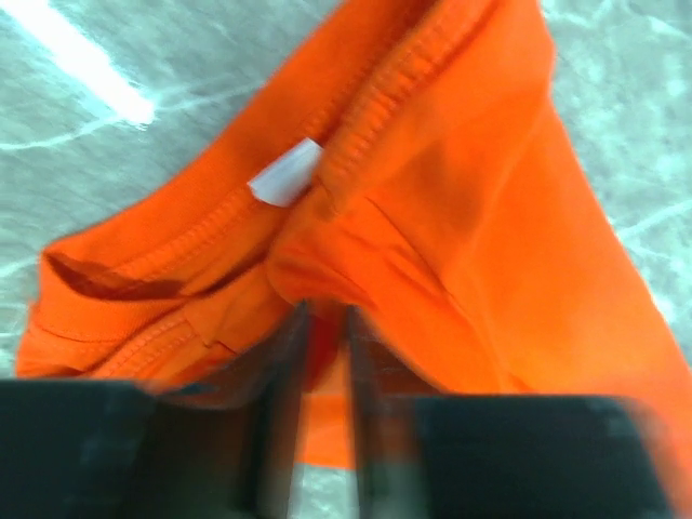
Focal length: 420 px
* **the orange cloth at (450, 218) camera range:** 0.159 m
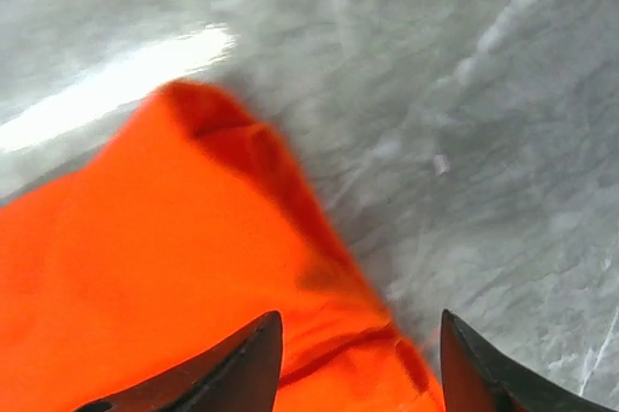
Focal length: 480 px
* **the orange cloth at (123, 268) camera range:** 0.171 m
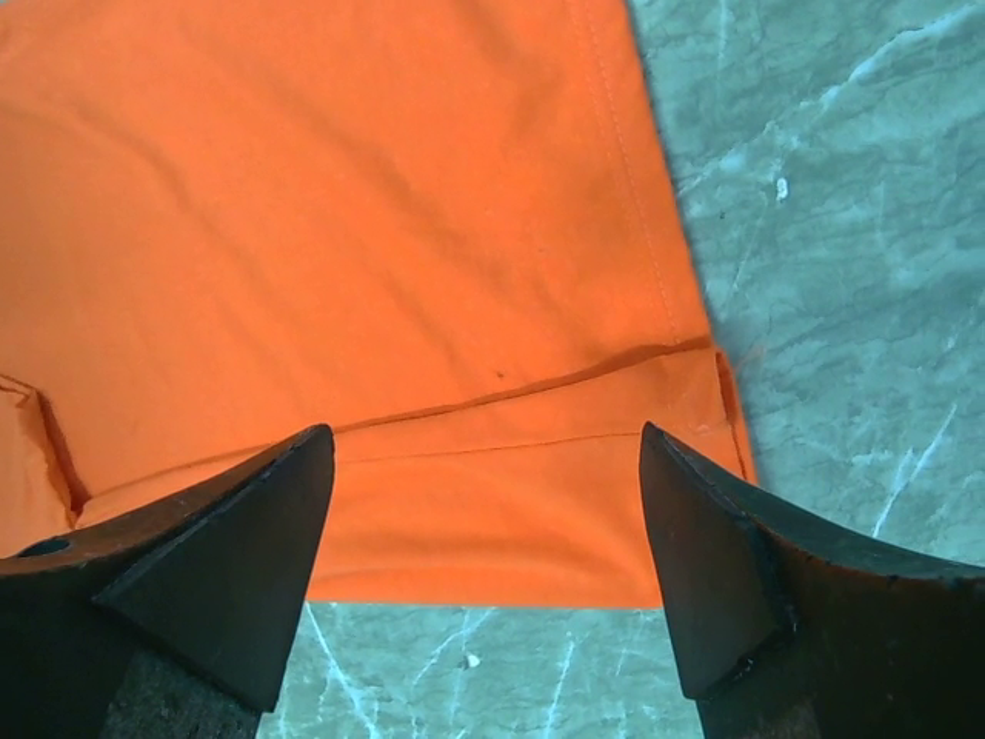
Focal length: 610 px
* **the orange cloth at (385, 222) camera range:** 0.258 m
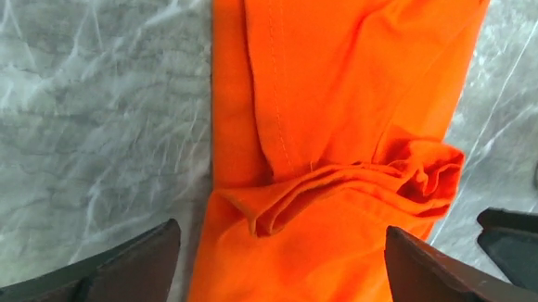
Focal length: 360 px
* **the orange cloth at (340, 61) camera range:** 0.187 m
